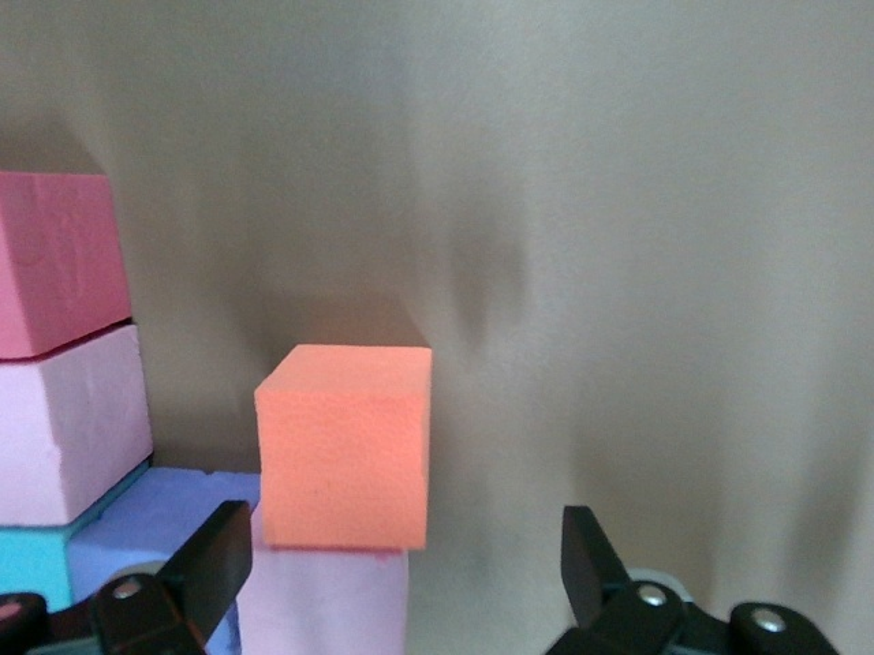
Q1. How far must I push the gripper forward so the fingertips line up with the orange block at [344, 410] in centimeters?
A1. 0.7 centimeters

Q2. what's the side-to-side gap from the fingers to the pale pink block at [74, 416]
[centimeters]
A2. 12.2 centimeters to the left

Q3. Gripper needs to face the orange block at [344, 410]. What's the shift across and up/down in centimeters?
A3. 2.0 centimeters to the left / 3.8 centimeters up

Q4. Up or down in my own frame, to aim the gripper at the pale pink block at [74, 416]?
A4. up

